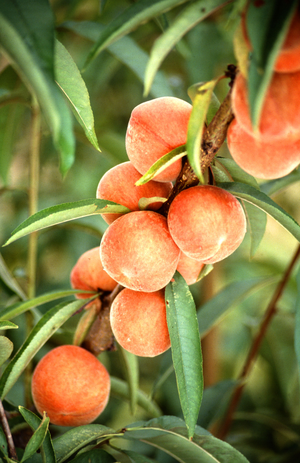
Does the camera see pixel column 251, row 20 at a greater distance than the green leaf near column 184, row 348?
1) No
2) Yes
1
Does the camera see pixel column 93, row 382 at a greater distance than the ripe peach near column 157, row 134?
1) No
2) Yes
2
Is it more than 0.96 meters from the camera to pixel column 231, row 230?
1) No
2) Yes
1
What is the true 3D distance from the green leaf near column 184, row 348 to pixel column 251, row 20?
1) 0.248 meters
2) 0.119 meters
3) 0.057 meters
1
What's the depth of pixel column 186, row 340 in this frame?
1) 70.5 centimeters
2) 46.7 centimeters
2
